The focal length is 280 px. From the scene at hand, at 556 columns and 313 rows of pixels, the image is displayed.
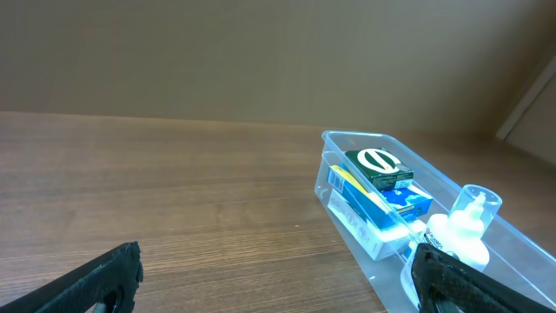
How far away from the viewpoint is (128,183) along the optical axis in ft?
1.27

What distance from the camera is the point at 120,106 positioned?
0.54 metres

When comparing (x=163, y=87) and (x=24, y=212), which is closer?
(x=24, y=212)

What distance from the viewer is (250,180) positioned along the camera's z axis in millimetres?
442

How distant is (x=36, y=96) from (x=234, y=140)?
355 millimetres

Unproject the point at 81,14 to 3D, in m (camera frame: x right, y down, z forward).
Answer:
(-0.322, -0.231, 0.451)

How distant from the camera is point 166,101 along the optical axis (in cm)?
56.0

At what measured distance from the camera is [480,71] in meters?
0.74

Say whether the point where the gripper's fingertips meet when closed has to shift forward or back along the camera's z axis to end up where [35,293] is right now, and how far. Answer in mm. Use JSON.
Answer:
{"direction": "back", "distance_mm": 34}

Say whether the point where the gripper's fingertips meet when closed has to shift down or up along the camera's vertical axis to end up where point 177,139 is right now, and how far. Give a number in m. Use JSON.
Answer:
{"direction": "up", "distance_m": 0.066}

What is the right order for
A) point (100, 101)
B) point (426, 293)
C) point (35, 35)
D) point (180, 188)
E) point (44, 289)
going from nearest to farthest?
point (44, 289)
point (426, 293)
point (180, 188)
point (35, 35)
point (100, 101)

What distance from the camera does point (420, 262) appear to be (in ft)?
0.30

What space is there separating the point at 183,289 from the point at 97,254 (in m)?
0.10

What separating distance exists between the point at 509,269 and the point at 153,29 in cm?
60.4

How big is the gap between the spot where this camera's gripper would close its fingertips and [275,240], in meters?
0.25

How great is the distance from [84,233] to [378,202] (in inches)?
12.62

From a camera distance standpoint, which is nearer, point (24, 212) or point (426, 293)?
point (426, 293)

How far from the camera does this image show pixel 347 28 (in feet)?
1.91

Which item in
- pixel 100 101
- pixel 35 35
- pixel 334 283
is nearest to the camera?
pixel 334 283

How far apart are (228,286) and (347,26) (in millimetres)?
534

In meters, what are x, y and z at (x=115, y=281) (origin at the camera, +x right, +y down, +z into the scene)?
(-0.048, 0.036, 0.081)

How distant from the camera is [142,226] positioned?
323 millimetres

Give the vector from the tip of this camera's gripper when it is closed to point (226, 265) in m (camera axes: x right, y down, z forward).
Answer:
(-0.056, 0.081, 0.202)

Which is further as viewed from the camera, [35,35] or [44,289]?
[35,35]

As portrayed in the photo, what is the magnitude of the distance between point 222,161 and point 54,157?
0.796 feet

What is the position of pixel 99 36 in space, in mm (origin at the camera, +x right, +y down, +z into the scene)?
(-307, -204, 474)

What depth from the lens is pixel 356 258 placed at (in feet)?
1.09
